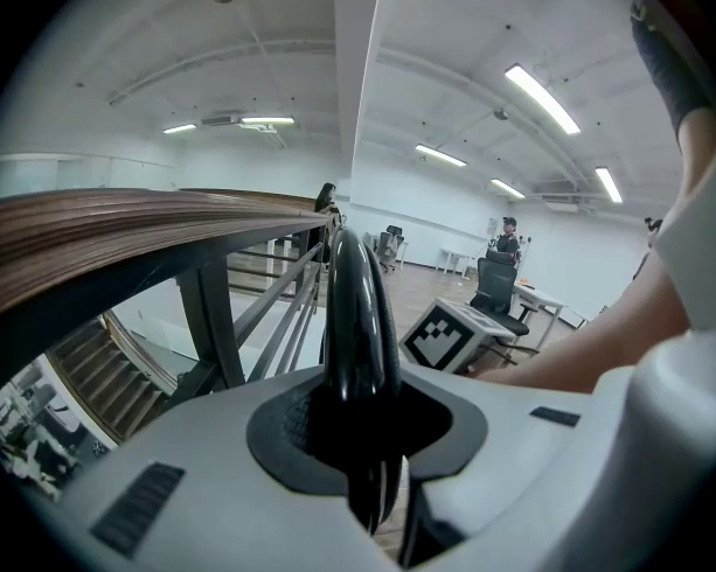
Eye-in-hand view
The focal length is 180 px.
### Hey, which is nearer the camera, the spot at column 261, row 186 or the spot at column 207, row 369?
the spot at column 207, row 369

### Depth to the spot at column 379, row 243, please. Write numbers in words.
three hundred seventy-three centimetres

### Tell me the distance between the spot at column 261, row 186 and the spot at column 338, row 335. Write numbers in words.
five hundred sixty-one centimetres

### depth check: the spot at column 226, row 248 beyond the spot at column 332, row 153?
no

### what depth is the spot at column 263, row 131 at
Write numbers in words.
two hundred seventy-two centimetres

